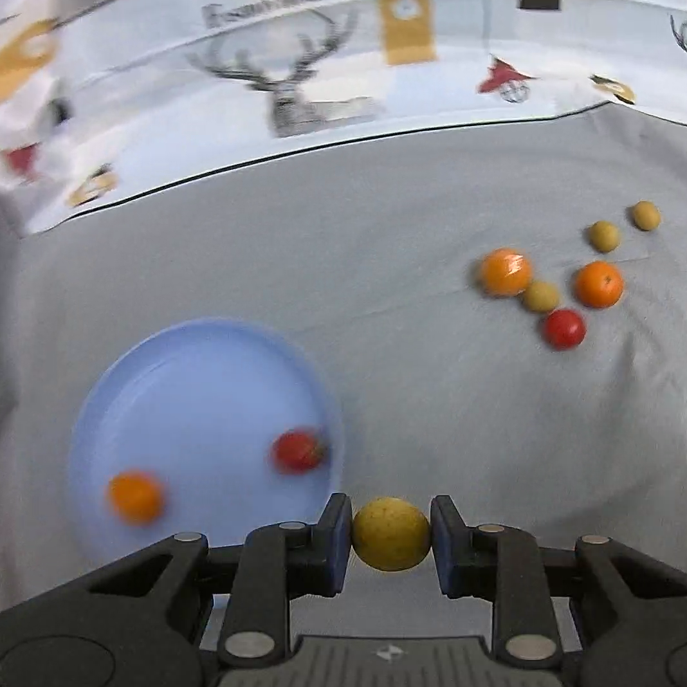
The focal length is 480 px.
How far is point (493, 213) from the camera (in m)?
0.375
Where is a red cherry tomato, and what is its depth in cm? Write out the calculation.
Location: (562, 327)
Opposite edges: (554, 310), (572, 347)
Span in pixels = sqrt((572 - 554)^2 + (347 - 310)^2) = 41 px
Real span ≈ 2.9 cm
Distance = focal length * real span / span in pixels = 480 * 2.9 / 41 = 34.0 cm
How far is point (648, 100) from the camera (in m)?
0.433
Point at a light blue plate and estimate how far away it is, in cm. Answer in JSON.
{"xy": [194, 405], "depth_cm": 30.3}
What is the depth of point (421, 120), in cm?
42.2
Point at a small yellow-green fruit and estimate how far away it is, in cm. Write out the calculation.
Location: (391, 530)
Opposite edges: (391, 497), (391, 571)
Span in pixels = 571 - 497 = 74 px
Real span ≈ 2.1 cm
Distance = focal length * real span / span in pixels = 480 * 2.1 / 74 = 13.6 cm
